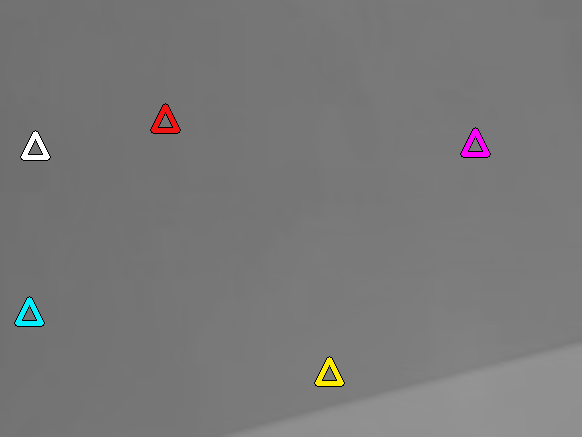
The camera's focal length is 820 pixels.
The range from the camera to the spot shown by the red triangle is 48 cm.
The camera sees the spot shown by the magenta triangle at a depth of 51 cm.
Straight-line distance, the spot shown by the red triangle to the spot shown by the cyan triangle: 14 cm.
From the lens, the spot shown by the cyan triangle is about 50 cm away.
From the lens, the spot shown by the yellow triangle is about 54 cm away.
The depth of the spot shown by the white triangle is 47 cm.
